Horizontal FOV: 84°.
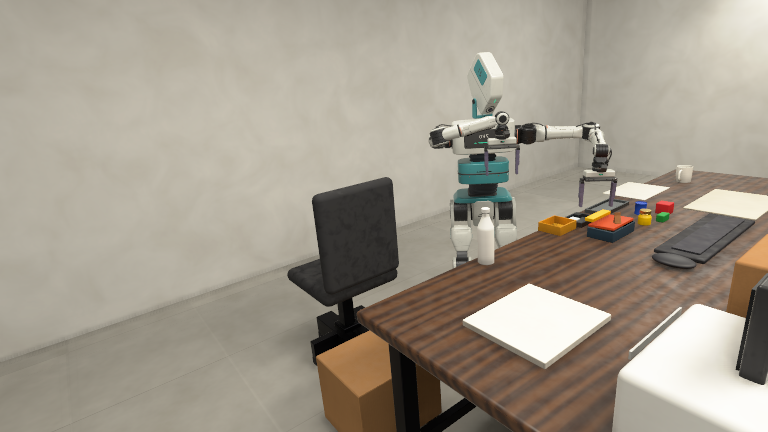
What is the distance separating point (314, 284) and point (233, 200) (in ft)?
5.04

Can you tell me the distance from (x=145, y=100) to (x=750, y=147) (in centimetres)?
600.2

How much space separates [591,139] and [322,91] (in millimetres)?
2333

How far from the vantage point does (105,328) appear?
3.07 meters

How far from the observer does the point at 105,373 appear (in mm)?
2565

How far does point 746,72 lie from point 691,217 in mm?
3840

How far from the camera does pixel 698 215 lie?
6.993ft

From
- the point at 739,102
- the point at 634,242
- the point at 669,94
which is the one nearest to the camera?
the point at 634,242

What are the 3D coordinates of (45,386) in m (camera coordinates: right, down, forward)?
(-1.959, 0.987, 2.494)

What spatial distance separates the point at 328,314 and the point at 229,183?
1428 millimetres

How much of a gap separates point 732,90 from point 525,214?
273.4cm

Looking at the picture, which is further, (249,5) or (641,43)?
(641,43)

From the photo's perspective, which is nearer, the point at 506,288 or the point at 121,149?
the point at 506,288

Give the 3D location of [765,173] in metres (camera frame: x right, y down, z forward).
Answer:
(4.202, -0.468, 4.747)

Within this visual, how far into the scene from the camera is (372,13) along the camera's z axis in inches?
152.64

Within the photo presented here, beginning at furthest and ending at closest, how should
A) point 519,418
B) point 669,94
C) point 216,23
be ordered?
point 669,94 > point 216,23 > point 519,418

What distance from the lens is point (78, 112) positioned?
9.030 feet

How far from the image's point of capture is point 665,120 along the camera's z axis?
17.707 feet

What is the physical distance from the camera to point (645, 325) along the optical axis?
1309mm

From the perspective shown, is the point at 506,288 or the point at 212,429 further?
the point at 212,429

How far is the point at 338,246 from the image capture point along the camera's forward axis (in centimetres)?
208.0

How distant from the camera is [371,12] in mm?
3869

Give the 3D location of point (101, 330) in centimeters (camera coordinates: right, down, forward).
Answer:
(-199.7, 81.0, 304.7)
